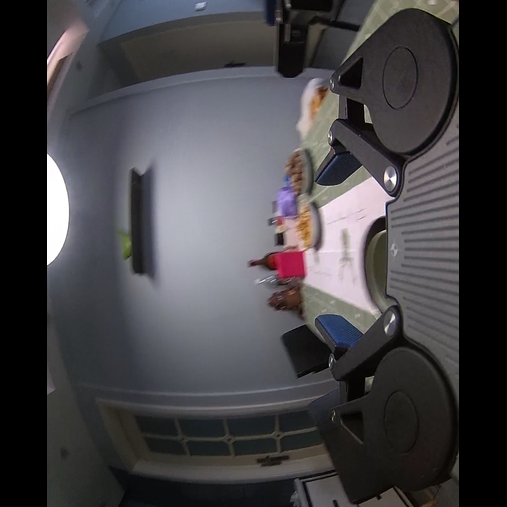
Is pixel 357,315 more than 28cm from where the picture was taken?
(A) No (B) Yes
B
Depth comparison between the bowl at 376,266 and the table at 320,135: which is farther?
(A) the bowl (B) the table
B
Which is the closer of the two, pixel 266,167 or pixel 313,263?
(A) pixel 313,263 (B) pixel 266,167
A
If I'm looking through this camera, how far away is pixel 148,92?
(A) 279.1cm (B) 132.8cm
B
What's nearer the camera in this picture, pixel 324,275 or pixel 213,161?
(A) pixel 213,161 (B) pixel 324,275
B
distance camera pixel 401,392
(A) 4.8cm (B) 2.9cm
A
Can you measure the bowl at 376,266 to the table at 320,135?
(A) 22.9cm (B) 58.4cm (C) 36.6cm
B
